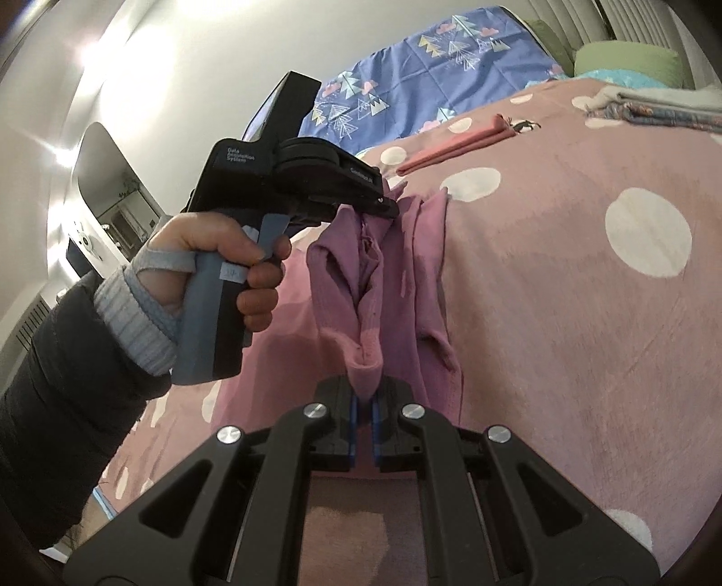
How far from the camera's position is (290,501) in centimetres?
4.6

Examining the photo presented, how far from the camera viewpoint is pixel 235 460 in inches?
2.28

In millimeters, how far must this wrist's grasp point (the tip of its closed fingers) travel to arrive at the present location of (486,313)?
74

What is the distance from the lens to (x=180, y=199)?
1.620 metres

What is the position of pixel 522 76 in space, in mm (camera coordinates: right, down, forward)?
(596, -773, 674)

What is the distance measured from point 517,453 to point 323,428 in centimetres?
5.9

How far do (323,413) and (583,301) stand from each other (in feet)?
0.431

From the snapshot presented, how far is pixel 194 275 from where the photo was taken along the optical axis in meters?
0.137

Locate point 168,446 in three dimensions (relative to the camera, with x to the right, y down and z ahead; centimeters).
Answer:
(-23.8, 20.1, 23.5)

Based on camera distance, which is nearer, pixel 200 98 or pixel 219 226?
pixel 219 226

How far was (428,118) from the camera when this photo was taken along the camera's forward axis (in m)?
0.892

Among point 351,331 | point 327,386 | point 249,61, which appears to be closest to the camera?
point 327,386

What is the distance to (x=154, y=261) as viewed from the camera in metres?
0.125

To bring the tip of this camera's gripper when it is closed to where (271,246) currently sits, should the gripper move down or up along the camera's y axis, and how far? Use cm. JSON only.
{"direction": "up", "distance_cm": 6.0}

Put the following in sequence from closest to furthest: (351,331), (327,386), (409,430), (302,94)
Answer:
(409,430) < (327,386) < (351,331) < (302,94)

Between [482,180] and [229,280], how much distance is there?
0.238 meters

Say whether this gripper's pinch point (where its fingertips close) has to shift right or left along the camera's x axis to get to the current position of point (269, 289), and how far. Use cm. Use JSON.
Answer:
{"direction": "left", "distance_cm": 5.7}

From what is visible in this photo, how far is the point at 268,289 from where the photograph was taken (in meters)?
0.160

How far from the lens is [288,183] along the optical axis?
0.476 ft

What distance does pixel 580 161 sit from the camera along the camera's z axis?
0.533 feet

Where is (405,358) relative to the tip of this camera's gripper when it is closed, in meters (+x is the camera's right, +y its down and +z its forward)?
(0.024, 0.005, 0.021)

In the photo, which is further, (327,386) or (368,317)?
(368,317)

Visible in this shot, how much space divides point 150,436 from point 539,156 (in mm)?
616

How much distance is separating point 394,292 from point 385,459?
127 millimetres

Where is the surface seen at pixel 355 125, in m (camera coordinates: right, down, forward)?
(-0.024, -0.653, 1.001)

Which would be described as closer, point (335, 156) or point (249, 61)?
point (335, 156)
